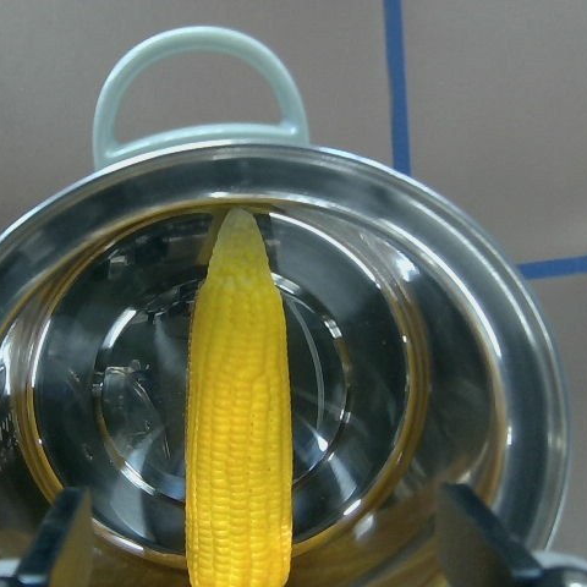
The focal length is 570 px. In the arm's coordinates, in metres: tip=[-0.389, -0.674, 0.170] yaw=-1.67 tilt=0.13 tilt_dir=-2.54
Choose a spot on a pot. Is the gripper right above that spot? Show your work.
Pot: at (47, 382)
Where the gripper would land: (230, 400)
Gap right in the image ≈ -0.080 m
Gap up in the image ≈ 0.000 m
Image right, in the arm's axes = (cos(yaw), sin(yaw)) = (cos(-1.67), sin(-1.67)) = (-0.099, -0.995)
Image up, in the arm's axes = (-sin(yaw), cos(yaw)) = (0.995, -0.099)
Move = gap right × image right + gap up × image up = -0.080 × (-0.099, -0.995) + 0.000 × (0.995, -0.099) = (0.008, 0.080) m
New position = tip + move = (-0.389, -0.674) + (0.008, 0.080) = (-0.381, -0.594) m
Length of the move = √(0.008² + 0.080²) = 0.080 m
Lined up (within 0.02 m)? 0.080 ≥ 0.02, so no
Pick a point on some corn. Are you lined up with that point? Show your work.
Corn: at (240, 445)
Where the gripper would land: (230, 400)
Gap right in the image ≈ 0.004 m
Gap up in the image ≈ -0.020 m
Image right, in the arm's axes = (cos(yaw), sin(yaw)) = (cos(-1.67), sin(-1.67)) = (-0.099, -0.995)
Image up, in the arm's axes = (-sin(yaw), cos(yaw)) = (0.995, -0.099)
Move = gap right × image right + gap up × image up = 0.004 × (-0.099, -0.995) + (-0.020) × (0.995, -0.099) = (-0.020, -0.002) m
New position = tip + move = (-0.389, -0.674) + (-0.020, -0.002) = (-0.409, -0.676) m
Length of the move = √((-0.020)² + (-0.002)²) = 0.02010 m
Lined up (within 0.02 m)? 0.02010 ≥ 0.02, so no
